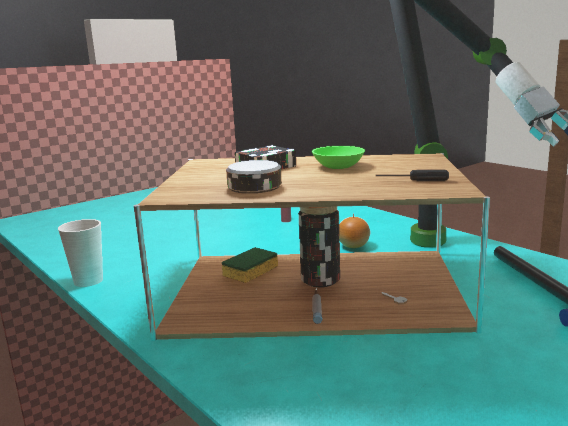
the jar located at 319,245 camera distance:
0.95 m
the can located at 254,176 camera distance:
0.82 m
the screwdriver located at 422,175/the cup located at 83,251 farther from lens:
the cup
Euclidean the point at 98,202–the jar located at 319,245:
0.91 m
